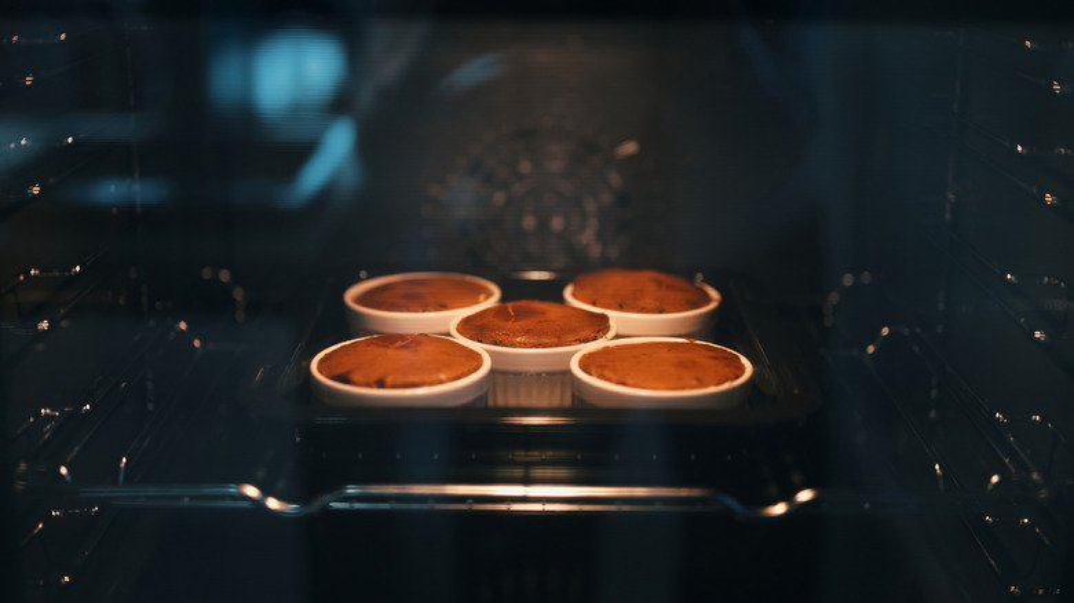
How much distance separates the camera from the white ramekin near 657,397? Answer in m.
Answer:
Around 0.834 meters.
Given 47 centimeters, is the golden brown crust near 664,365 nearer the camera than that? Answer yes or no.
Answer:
No
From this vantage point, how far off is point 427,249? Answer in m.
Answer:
Close to 1.006 meters.
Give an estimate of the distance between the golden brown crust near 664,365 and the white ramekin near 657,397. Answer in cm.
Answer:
~3.5 centimeters
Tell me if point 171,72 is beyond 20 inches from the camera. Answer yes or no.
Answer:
Yes
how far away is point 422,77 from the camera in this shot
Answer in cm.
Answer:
96.4 centimeters.
